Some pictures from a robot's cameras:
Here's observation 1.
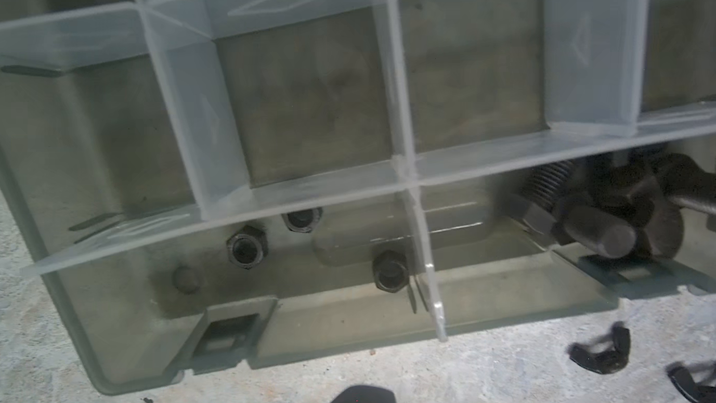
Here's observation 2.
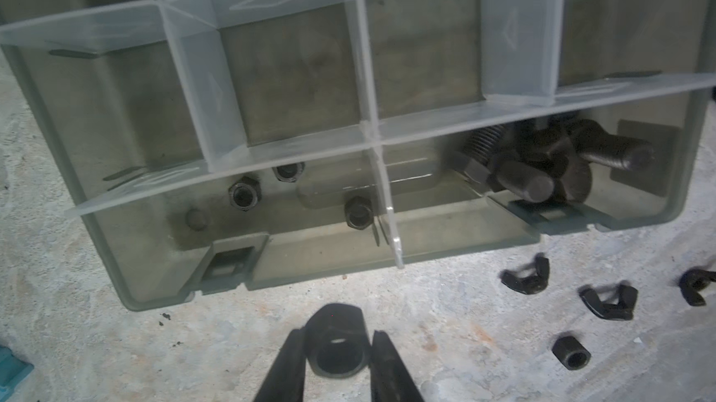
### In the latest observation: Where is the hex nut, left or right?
left

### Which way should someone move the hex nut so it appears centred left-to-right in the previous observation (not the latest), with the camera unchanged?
right

